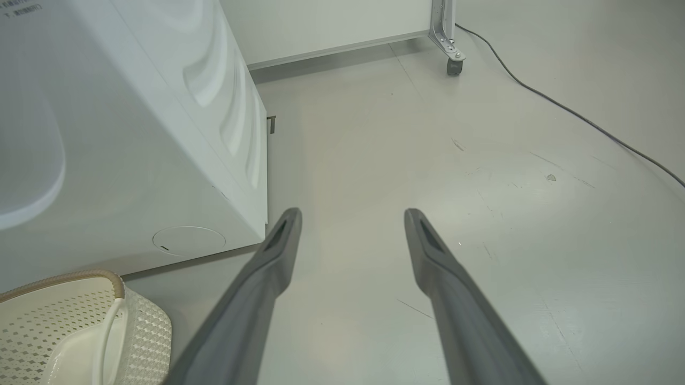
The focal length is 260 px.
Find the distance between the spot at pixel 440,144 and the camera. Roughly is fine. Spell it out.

Six hundred fifteen millimetres.

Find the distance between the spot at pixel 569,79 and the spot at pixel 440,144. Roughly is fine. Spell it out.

Four hundred fifty-six millimetres.

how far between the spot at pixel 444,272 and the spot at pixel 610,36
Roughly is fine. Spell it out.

One thousand two hundred forty-eight millimetres.

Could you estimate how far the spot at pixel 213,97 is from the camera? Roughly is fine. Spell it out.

Four hundred eight millimetres.

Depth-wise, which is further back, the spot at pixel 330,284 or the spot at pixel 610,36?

The spot at pixel 610,36.

